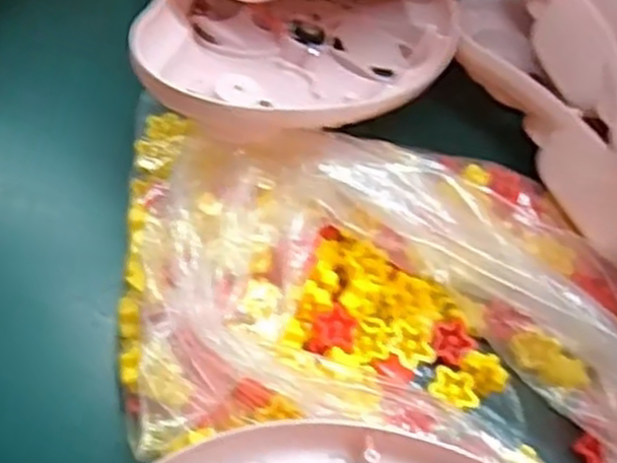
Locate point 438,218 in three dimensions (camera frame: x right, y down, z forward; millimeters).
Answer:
(69, -6, 447)

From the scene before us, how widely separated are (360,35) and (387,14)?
0.03m

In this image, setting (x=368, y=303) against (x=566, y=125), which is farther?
(x=566, y=125)

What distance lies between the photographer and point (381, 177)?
1.454ft

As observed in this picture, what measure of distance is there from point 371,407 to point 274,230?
4.30 inches

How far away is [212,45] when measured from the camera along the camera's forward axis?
1.586ft

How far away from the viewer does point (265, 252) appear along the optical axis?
0.44m

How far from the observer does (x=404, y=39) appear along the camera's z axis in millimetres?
565

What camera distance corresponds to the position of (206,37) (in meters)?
0.48

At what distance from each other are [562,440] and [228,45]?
30.7cm

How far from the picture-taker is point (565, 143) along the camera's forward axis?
1.662 feet

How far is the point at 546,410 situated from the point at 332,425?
6.22 inches

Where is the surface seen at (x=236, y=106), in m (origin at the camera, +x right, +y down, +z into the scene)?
(-0.041, -0.071, 0.440)

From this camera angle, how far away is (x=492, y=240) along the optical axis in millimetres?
454

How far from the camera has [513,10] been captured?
589 mm

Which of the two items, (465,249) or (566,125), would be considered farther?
(566,125)

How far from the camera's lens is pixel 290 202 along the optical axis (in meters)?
0.44

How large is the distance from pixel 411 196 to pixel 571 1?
182mm

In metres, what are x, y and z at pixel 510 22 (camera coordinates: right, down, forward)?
(0.138, -0.146, 0.589)

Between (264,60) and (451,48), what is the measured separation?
0.12 m
